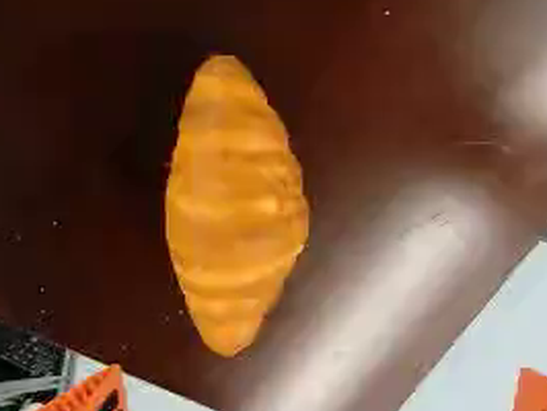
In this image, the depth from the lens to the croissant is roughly 21.1 centimetres.
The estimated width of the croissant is 6.5 centimetres.
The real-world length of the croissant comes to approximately 14.4 centimetres.
